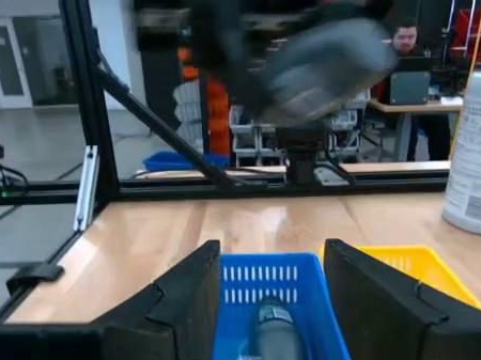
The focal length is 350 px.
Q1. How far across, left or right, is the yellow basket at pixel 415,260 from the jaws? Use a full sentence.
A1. With respect to the gripper tips, the lateral displacement of the yellow basket at pixel 415,260 is 16.8 cm right.

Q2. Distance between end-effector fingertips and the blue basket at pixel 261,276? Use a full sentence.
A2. Measured from the fingertips, the blue basket at pixel 261,276 is 25.1 cm away.

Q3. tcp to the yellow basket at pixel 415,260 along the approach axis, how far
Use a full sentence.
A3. The forward distance from the fingertips along the tool axis to the yellow basket at pixel 415,260 is 20.6 cm.

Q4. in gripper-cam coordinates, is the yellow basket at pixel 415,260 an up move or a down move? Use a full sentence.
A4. For pointing at the yellow basket at pixel 415,260, the required shift in the wrist image is down.

